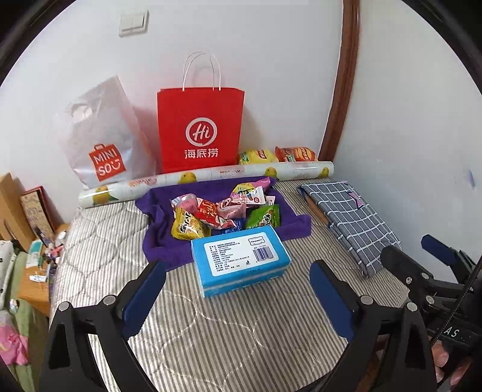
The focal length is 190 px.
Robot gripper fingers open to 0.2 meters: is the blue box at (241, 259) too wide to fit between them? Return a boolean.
false

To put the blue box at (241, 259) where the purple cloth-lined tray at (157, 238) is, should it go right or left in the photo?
left

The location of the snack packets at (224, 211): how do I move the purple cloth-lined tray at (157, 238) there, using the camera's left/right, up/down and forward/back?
right 0.138 meters, up 0.055 meters and forward 0.054 meters

